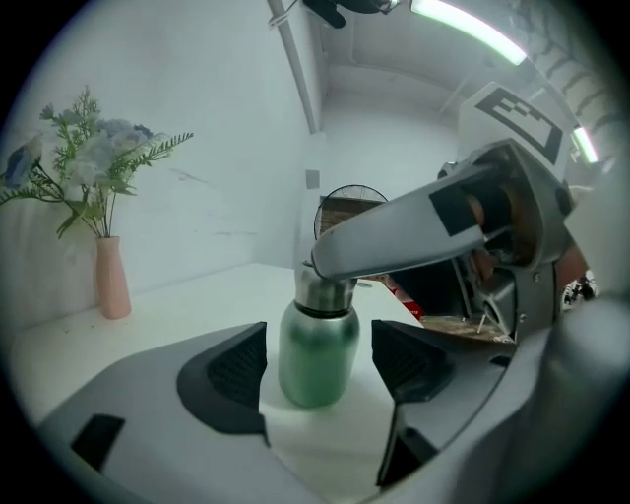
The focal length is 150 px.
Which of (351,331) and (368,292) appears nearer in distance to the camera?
(351,331)

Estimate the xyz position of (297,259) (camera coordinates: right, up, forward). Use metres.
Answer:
(-0.219, -0.080, 1.628)

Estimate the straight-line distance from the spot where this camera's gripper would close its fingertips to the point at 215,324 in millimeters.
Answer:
219

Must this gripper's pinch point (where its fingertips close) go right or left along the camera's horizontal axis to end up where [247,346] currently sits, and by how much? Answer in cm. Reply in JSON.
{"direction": "left", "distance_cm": 3.5}

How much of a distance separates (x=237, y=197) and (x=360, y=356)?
0.627 m

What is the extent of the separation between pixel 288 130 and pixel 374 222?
1.199m

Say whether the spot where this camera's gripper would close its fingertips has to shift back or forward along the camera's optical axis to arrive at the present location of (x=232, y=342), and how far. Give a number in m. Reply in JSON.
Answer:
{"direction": "back", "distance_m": 0.067}

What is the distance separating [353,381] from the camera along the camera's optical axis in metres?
0.141

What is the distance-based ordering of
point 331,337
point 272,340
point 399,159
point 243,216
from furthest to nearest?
point 399,159 → point 243,216 → point 272,340 → point 331,337

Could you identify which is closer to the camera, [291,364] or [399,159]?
[291,364]

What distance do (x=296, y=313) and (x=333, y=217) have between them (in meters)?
1.806

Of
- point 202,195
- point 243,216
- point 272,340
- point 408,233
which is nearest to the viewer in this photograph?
point 408,233

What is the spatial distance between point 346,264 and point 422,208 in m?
0.050

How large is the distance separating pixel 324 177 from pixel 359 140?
26.63 inches

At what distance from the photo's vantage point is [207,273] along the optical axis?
1.366 feet

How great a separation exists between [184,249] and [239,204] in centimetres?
29.6

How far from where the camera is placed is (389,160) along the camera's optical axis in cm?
152.8

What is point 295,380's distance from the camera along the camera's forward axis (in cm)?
10.3

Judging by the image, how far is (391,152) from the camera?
4.968 feet

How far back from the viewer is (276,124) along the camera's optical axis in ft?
2.271

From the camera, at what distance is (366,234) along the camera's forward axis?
7.7 centimetres

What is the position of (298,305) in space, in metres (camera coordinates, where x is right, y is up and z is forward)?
(-0.014, -0.040, 0.108)

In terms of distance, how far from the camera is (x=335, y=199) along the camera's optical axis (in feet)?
5.911

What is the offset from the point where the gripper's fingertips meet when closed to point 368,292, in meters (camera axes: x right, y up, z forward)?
(0.159, -0.081, 0.357)

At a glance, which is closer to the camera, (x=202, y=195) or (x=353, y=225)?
(x=353, y=225)

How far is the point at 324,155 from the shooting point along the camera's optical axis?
4.999 ft

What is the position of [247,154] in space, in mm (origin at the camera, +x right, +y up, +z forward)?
(-294, 412, 526)
